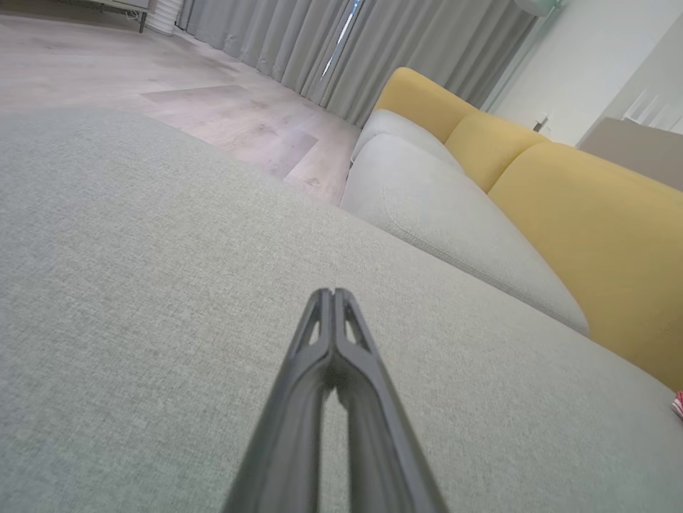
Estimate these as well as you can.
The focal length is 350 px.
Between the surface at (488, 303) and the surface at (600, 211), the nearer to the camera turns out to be the surface at (488, 303).
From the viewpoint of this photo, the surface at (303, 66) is 3.37 m away.
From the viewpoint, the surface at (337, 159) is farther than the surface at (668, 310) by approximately 1.48 m.
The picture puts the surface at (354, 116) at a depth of 3.53 m.
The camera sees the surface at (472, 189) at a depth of 1.26 m.
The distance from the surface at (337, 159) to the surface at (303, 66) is 1.76 m.
